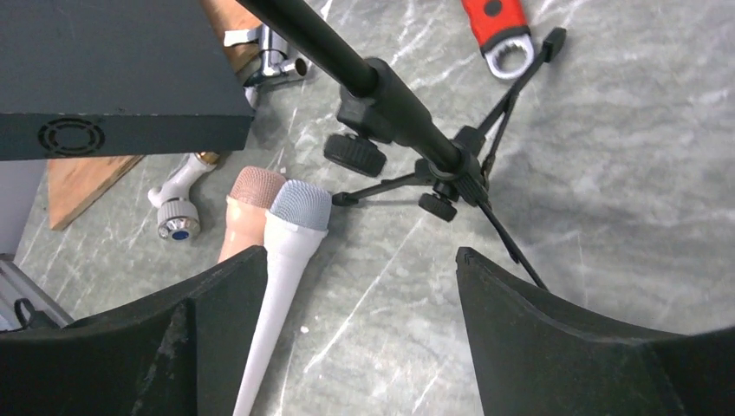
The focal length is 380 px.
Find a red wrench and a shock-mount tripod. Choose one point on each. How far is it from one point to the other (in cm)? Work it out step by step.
Red wrench: pixel (501, 30), depth ≈ 25.6 cm
Shock-mount tripod: pixel (381, 110), depth ≈ 12.3 cm
Offset in the image plane ≈ 12.3 cm
Depth offset = 25.6 - 12.3 = 13.3 cm
Distance = √(offset in the image plane² + depth offset²) = √(12.3² + 13.3²) = 18.1 cm
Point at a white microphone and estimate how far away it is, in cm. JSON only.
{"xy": [297, 217], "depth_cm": 27.5}
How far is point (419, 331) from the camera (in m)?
0.26
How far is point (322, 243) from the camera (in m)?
0.31
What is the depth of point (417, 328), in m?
0.26
